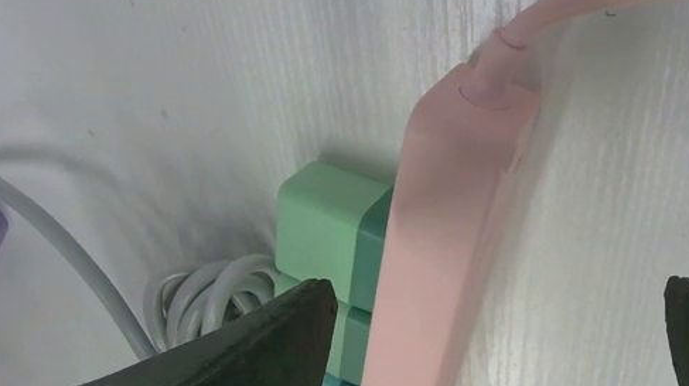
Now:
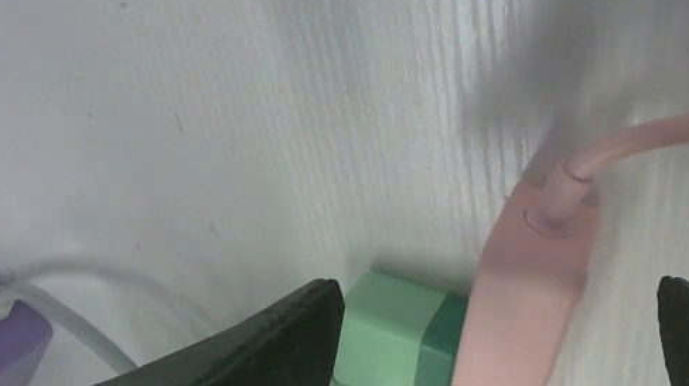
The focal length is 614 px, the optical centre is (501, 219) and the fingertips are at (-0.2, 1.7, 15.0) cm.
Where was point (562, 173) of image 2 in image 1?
[496, 40]
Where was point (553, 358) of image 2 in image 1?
[490, 248]
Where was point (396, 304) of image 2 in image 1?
[338, 191]
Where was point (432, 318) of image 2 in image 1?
[371, 206]
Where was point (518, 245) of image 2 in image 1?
[447, 113]
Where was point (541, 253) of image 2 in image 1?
[469, 122]
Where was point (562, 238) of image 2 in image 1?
[497, 109]
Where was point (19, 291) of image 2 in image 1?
out of view
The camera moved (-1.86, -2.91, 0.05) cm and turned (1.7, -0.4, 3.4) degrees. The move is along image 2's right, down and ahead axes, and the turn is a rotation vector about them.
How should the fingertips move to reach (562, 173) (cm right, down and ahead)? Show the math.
In image 1: (496, 40)
Lens distortion: small
Without the rotation = (496, 40) rotated by (-1.7, 0.4, -3.4) degrees = (490, 60)
Shift in y = 60 - 173 = -113 px
Pixels from centre = 60 - 219 = -159 px
Depth = (focal length * move down - pixels from centre * move ahead) / shift = (614 * (-2.91) - (-159) * 0.05) / (-113) = (-1786.74 - (-7.95)) / (-113) = -1778.79 / (-113) = 15.7 cm
Right of the camera = (x - centre x) * depth / focal length = (562 - 501) * 15.7 / 614 = 1.6 cm
Down from the camera = (y - centre y) * depth / focal length = (173 - 219) * 15.7 / 614 = -1.2 cm
Offset = (right, down, depth) - fingertips = (1.6, -1.2, 15.7) - (-0.2, 1.7, 15.0) = (1.8, -2.9, 0.7) cm
Between the fingers? no
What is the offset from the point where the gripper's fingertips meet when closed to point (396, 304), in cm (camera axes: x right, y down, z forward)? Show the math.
In image 1: (338, 191)
Lens distortion: small
Without the rotation = (338, 191) rotated by (-1.7, 0.4, -3.4) degrees = (342, 219)
Shift in y = 219 - 304 = -85 px
Pixels from centre = 219 - 219 = 0 px
Depth = (focal length * move down - pixels from centre * move ahead) / shift = (614 * (-2.91) - 0 * 0.05) / (-85) = (-1786.74 - 0) / (-85) = -1786.74 / (-85) = 21.0 cm
Right of the camera = (x - centre x) * depth / focal length = (396 - 501) * 21.0 / 614 = -3.6 cm
Down from the camera = (y - centre y) * depth / focal length = (304 - 219) * 21.0 / 614 = 2.9 cm
Offset = (right, down, depth) - fingertips = (-3.6, 2.9, 21.0) - (-0.2, 1.7, 15.0) = (-3.4, 1.2, 6.0) cm
Between the fingers? no
